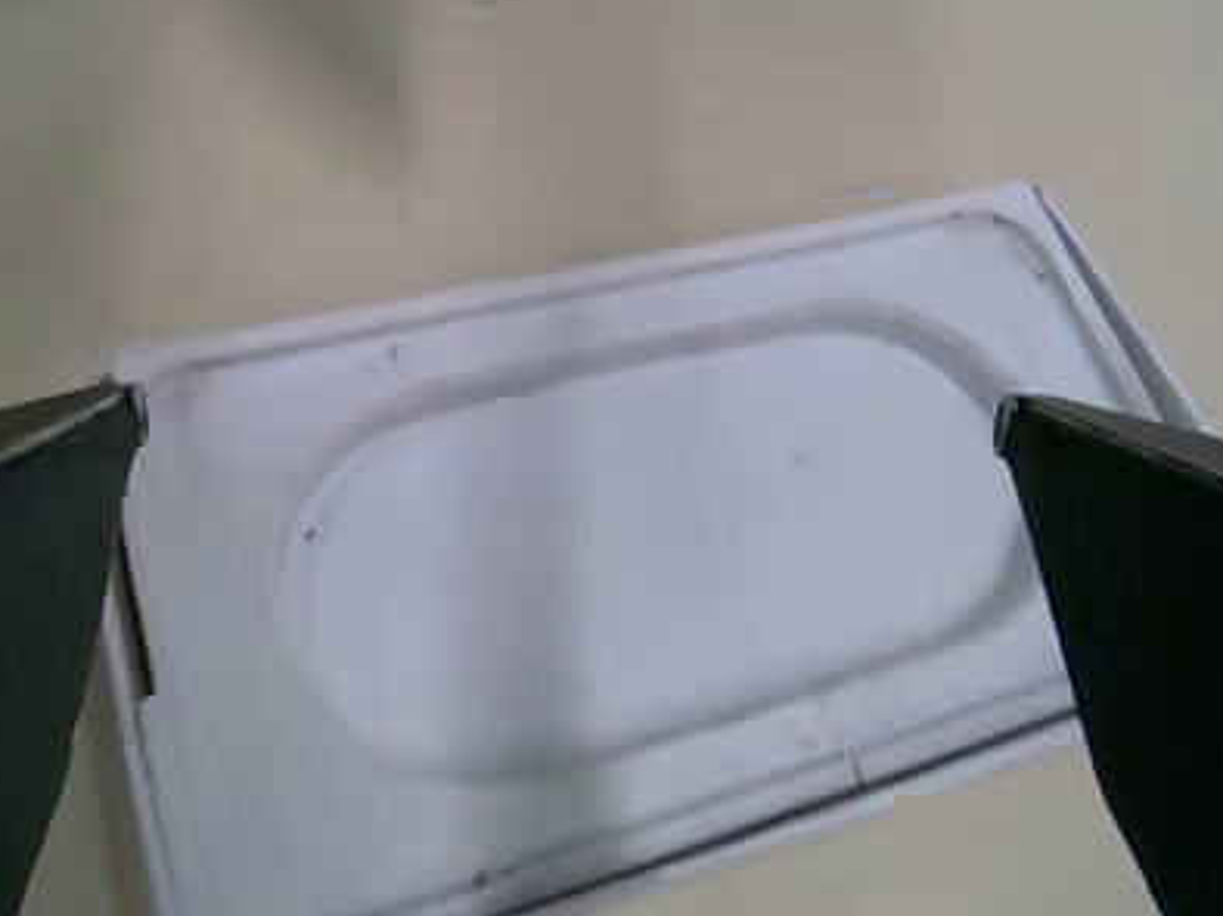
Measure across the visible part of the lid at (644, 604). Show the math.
Real size: about 9.5 cm
Edges: (582, 271), (690, 848)
Size in the image = sqrt((690 - 582)^2 + (848 - 271)^2) = 587 px
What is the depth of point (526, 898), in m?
0.16
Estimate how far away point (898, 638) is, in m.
0.18
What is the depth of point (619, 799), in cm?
16.8
